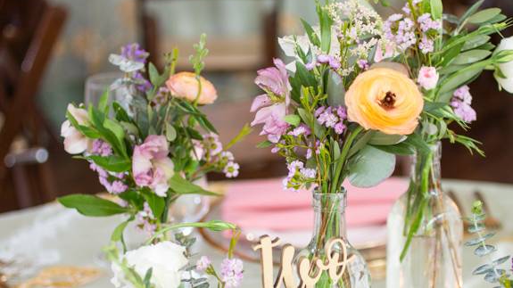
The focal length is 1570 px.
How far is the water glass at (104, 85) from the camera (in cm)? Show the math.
Edge pixels: (83, 97), (122, 97)
Actual size ≈ 4.3 cm
Size in pixels = 122 - 83 = 39 px
Distance from the camera = focal length × actual size / size in pixels = 1570 × 4.3 / 39 = 173.1 cm
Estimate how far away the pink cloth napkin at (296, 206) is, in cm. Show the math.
Edge pixels: (222, 203), (394, 200)
Actual size ≈ 20.0 cm
Size in pixels = √((394 - 222)² + (203 - 200)²) = 172 px
Distance from the camera = focal length × actual size / size in pixels = 1570 × 20.0 / 172 = 182.6 cm
